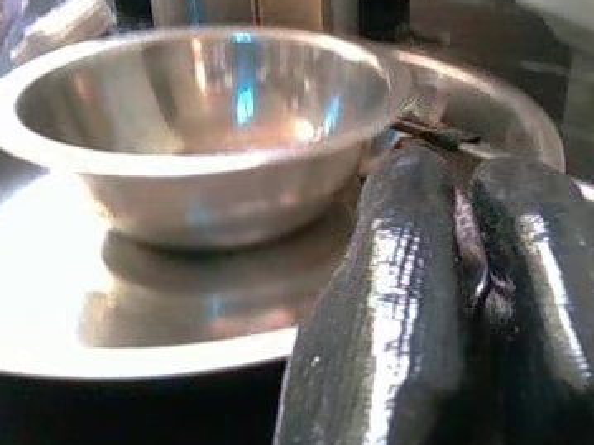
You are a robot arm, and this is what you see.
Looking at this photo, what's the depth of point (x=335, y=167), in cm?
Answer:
Close to 17.9 centimetres.
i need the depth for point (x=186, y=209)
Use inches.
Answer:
Depth: 7.1 inches.
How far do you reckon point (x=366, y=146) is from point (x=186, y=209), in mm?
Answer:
approx 51 millimetres
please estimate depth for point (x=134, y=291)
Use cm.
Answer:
It's about 18.9 centimetres away.
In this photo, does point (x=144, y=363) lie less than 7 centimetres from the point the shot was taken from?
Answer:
Nope
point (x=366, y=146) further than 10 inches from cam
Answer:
Nope
